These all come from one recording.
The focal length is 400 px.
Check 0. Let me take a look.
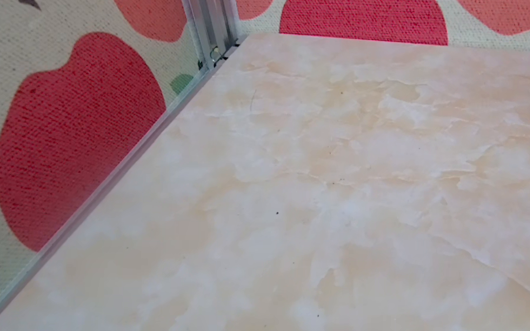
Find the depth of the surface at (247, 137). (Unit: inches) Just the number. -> 12.0
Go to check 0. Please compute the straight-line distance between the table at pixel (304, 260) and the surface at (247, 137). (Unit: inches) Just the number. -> 4.7
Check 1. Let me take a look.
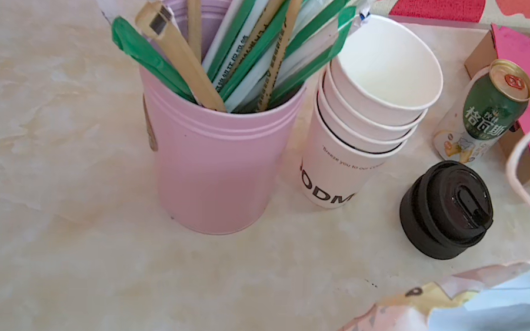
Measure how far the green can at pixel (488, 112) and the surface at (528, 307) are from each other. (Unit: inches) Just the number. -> 12.4
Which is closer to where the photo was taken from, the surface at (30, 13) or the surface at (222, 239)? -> surface at (222, 239)
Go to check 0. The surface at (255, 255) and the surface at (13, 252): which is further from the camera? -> surface at (13, 252)
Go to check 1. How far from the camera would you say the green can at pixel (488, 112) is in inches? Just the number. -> 15.7
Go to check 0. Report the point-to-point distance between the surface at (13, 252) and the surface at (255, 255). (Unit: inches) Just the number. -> 7.3
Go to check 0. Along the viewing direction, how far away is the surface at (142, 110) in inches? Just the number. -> 16.2
